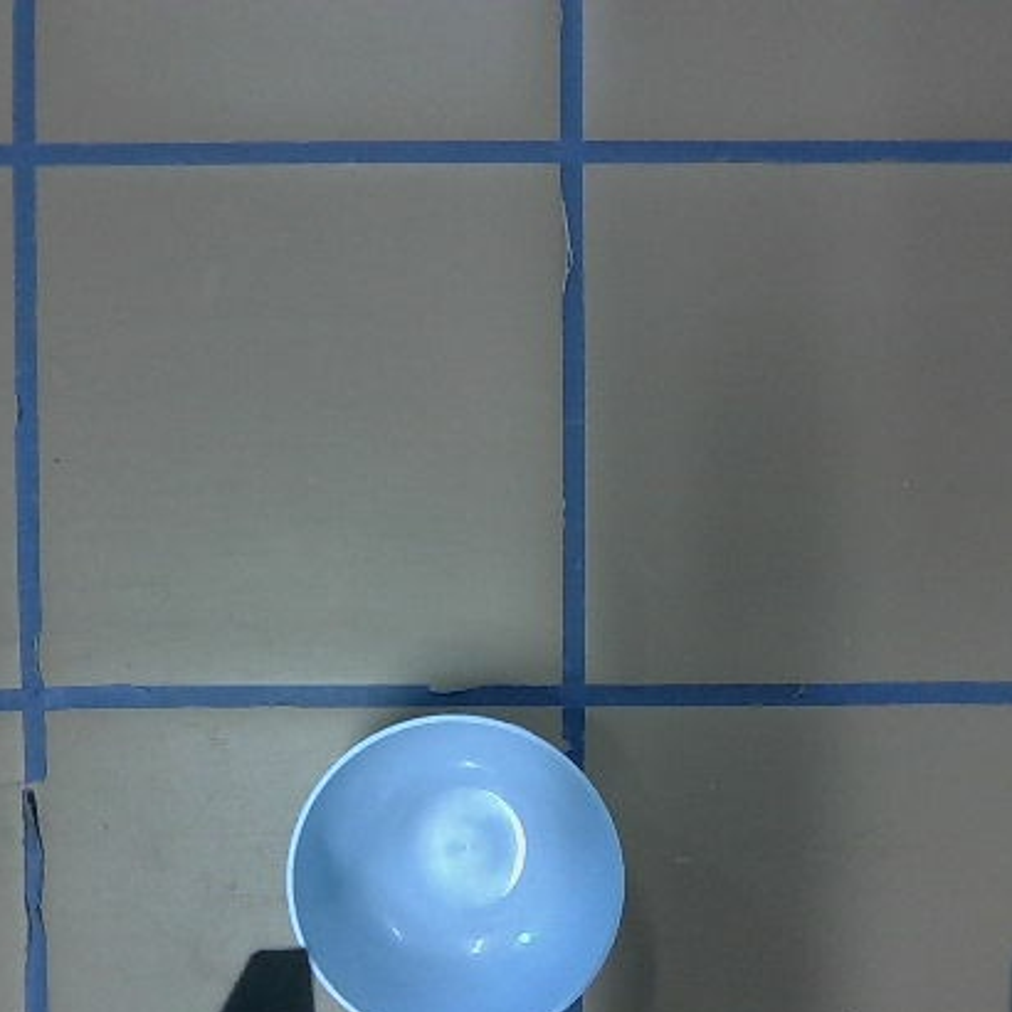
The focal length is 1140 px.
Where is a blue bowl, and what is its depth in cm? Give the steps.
Position in the image: (457, 865)
Edges: (287, 882), (623, 882)
Size in pixels = 623 - 287 = 336 px
Physical size: about 13.8 cm
Distance = focal length * physical size / size in pixels = 1140 * 13.8 / 336 = 46.8 cm
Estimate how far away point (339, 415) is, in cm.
51.2
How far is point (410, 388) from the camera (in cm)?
51.0
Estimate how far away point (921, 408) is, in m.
0.51
